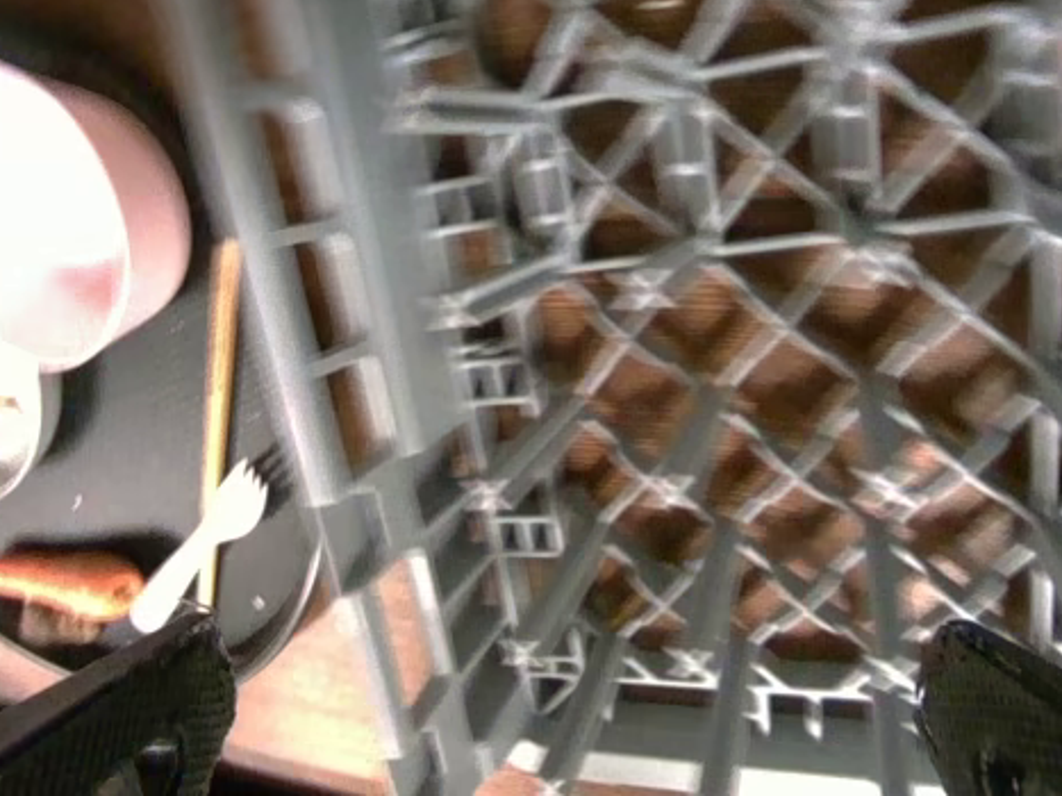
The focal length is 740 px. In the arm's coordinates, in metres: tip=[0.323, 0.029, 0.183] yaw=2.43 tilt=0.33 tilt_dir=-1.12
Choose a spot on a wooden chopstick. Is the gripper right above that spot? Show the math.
Wooden chopstick: pixel (217, 355)
Going straight down, the gripper lands at: (735, 336)
Gap right in the picture ~ -0.233 m
Gap up in the picture ~ -0.027 m
Picture right, in the arm's axes = (cos(yaw), sin(yaw)) = (cos(2.43), sin(2.43)) = (-0.757, 0.653)
Picture up, in the arm's axes = (-sin(yaw), cos(yaw)) = (-0.653, -0.757)
Move = gap right * picture right + gap up * picture up = -0.233 * (-0.757, 0.653) + (-0.027) * (-0.653, -0.757) = (0.194, -0.132) m
New position = tip + move = (0.323, 0.029) + (0.194, -0.132) = (0.517, -0.103) m
Length of the move = sqrt(0.194**2 + (-0.132)**2) = 0.235 m
Lined up (within 0.02 m)? 0.235 >= 0.02, so no
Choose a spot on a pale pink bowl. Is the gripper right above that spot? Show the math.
Pale pink bowl: pixel (42, 183)
Going straight down, the gripper lands at: (735, 336)
Gap right in the picture ~ -0.316 m
Gap up in the picture ~ 0.050 m
Picture right, in the arm's axes = (cos(yaw), sin(yaw)) = (cos(2.43), sin(2.43)) = (-0.757, 0.653)
Picture up, in the arm's axes = (-sin(yaw), cos(yaw)) = (-0.653, -0.757)
Move = gap right * picture right + gap up * picture up = -0.316 * (-0.757, 0.653) + 0.050 * (-0.653, -0.757) = (0.207, -0.244) m
New position = tip + move = (0.323, 0.029) + (0.207, -0.244) = (0.530, -0.215) m
Length of the move = sqrt(0.207**2 + (-0.244)**2) = 0.320 m
Lined up (within 0.02 m)? 0.320 >= 0.02, so no
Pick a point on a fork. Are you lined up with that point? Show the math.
Fork: pixel (237, 503)
Going straight down, the gripper lands at: (735, 336)
Gap right in the picture ~ -0.233 m
Gap up in the picture ~ -0.100 m
Picture right, in the arm's axes = (cos(yaw), sin(yaw)) = (cos(2.43), sin(2.43)) = (-0.757, 0.653)
Picture up, in the arm's axes = (-sin(yaw), cos(yaw)) = (-0.653, -0.757)
Move = gap right * picture right + gap up * picture up = -0.233 * (-0.757, 0.653) + (-0.100) * (-0.653, -0.757) = (0.242, -0.076) m
New position = tip + move = (0.323, 0.029) + (0.242, -0.076) = (0.565, -0.047) m
Length of the move = sqrt(0.242**2 + (-0.076)**2) = 0.254 m
Lined up (within 0.02 m)? 0.254 >= 0.02, so no
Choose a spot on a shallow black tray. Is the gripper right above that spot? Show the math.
Shallow black tray: pixel (108, 496)
Going straight down, the gripper lands at: (735, 336)
Gap right in the picture ~ -0.331 m
Gap up in the picture ~ -0.117 m
Picture right, in the arm's axes = (cos(yaw), sin(yaw)) = (cos(2.43), sin(2.43)) = (-0.757, 0.653)
Picture up, in the arm's axes = (-sin(yaw), cos(yaw)) = (-0.653, -0.757)
Move = gap right * picture right + gap up * picture up = -0.331 * (-0.757, 0.653) + (-0.117) * (-0.653, -0.757) = (0.327, -0.128) m
New position = tip + move = (0.323, 0.029) + (0.327, -0.128) = (0.650, -0.099) m
Length of the move = sqrt(0.327**2 + (-0.128)**2) = 0.351 m
Lined up (within 0.02 m)? 0.351 >= 0.02, so no
